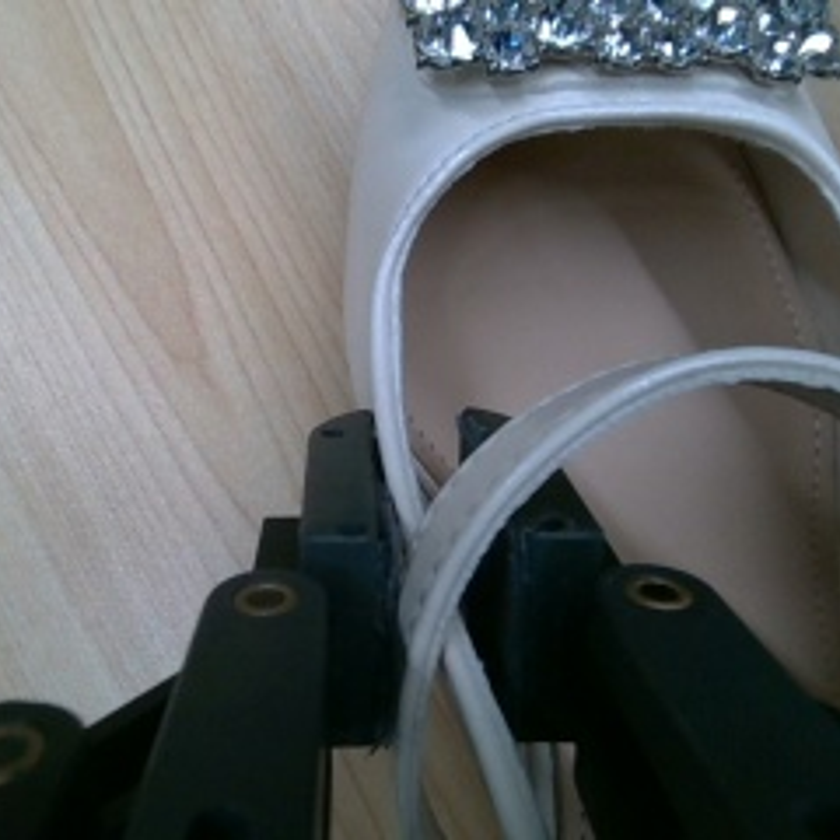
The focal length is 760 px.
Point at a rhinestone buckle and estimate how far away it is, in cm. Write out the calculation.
Location: (761, 36)
Opposite edges: (414, 40), (838, 40)
Size in pixels = 838 - 414 = 424 px
Real size ≈ 4.7 cm
Distance = focal length × real size / size in pixels = 760 × 4.7 / 424 = 8.4 cm
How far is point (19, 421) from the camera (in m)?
0.14
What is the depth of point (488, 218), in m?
0.12
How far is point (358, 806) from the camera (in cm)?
12.3
